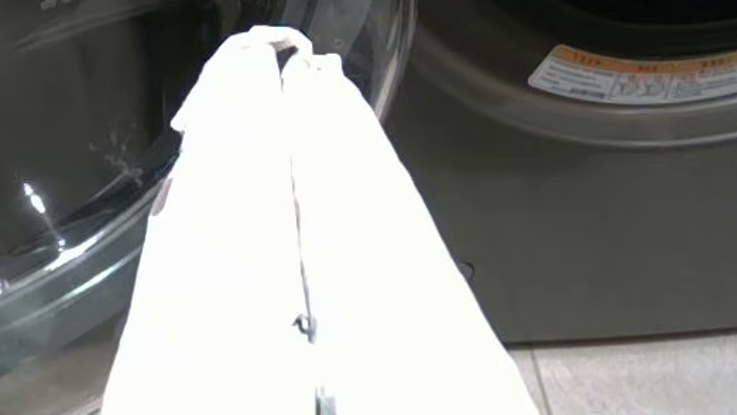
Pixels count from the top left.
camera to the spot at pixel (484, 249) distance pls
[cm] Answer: It's 85.9 cm away.
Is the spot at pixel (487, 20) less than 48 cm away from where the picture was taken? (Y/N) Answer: N
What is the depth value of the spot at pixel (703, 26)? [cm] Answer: Around 76.0 cm.
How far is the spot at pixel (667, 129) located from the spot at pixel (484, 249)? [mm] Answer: It's about 182 mm.
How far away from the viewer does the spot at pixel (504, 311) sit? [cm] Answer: I'd estimate 93.5 cm.
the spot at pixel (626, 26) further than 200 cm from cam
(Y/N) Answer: N
